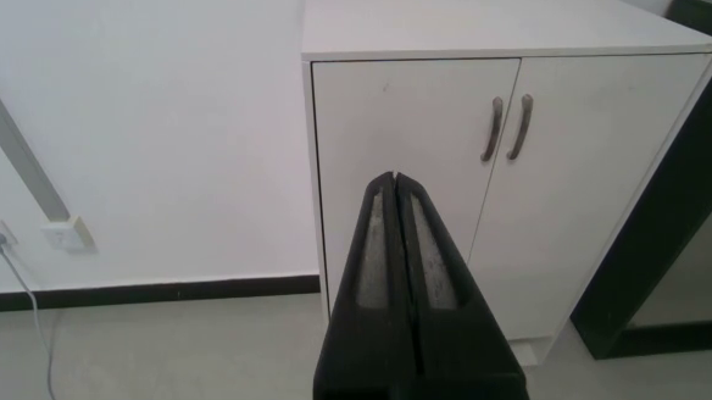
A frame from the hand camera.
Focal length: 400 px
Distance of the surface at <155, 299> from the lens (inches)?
40

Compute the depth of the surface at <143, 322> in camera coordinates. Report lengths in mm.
983

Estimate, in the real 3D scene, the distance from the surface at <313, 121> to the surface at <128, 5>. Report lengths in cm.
40

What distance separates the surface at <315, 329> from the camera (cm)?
97

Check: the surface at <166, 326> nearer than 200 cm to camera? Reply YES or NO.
YES

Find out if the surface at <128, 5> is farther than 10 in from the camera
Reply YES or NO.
YES

